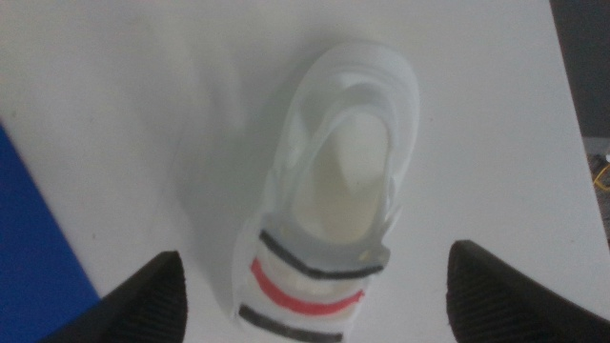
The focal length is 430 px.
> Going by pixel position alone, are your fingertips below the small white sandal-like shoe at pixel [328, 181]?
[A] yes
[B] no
[A] yes
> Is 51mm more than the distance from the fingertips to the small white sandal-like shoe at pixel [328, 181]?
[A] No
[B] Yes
[A] No
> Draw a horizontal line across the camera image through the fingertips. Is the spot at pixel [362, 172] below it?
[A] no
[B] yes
[A] no
